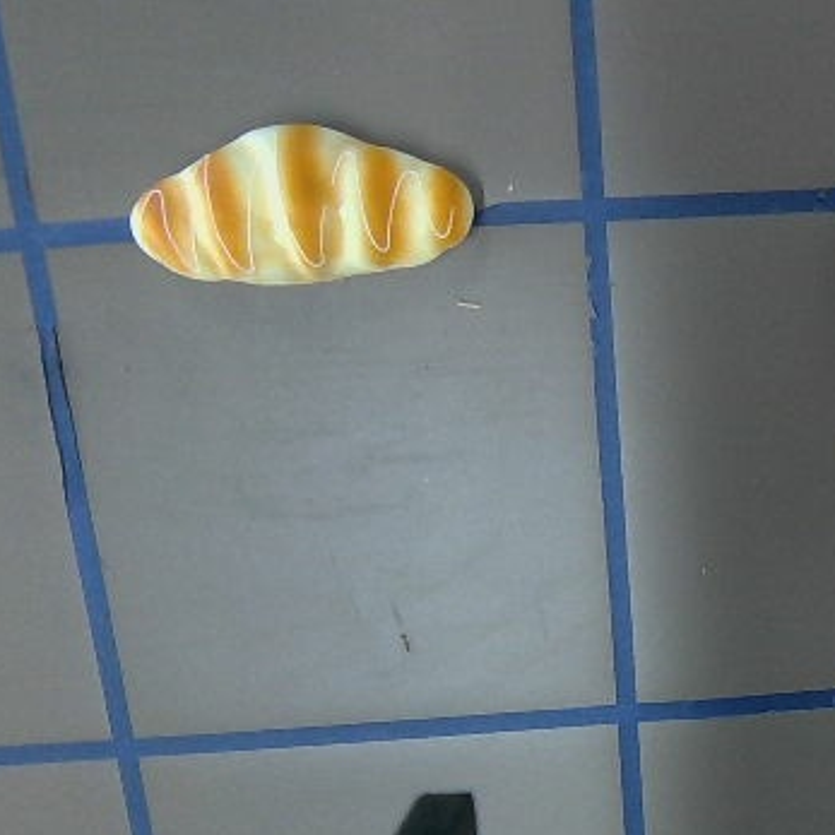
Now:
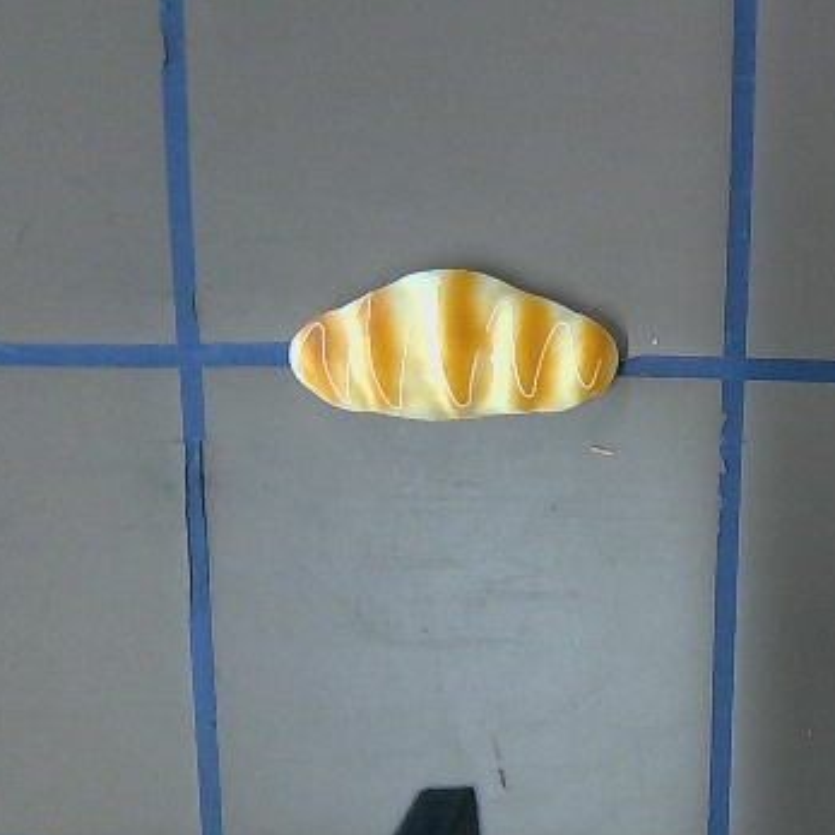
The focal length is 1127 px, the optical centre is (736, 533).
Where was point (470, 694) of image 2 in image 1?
[363, 562]
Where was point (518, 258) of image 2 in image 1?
[357, 109]
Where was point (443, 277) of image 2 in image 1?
[281, 132]
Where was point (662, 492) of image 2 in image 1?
[534, 342]
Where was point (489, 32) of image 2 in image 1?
out of view
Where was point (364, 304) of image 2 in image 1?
[201, 167]
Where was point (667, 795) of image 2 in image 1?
[571, 644]
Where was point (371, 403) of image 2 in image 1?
[222, 270]
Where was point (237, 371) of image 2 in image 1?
[81, 251]
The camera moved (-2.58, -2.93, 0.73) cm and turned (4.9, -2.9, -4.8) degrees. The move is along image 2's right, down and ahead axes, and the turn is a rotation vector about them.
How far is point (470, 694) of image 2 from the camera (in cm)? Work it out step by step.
Same point in image 1: (363, 562)
Lens distortion: small
Without the rotation = (363, 562) rotated by (-4.9, 2.9, 4.8) degrees = (419, 629)
Shift in y = 629 − 694 = -65 px
Pixels from centre = 629 − 533 = 96 px
Depth = (focal length × move down − pixels from centre × move ahead) / shift = (1127 × (-2.93) − 96 × 0.73) / (-65) = (-3302.11 − 70.08) / (-65) = -3372.19 / (-65) = 51.9 cm
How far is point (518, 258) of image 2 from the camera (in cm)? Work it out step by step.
Same point in image 1: (357, 109)
Lens distortion: small
Without the rotation = (357, 109) rotated by (-4.9, 2.9, 4.8) degrees = (460, 195)
Shift in y = 195 − 258 = -63 px
Pixels from centre = 195 − 533 = -338 px
Depth = (focal length × move down − pixels from centre × move ahead) / shift = (1127 × (-2.93) − (-338) × 0.73) / (-63) = (-3302.11 − (-246.74)) / (-63) = -3055.37 / (-63) = 48.5 cm
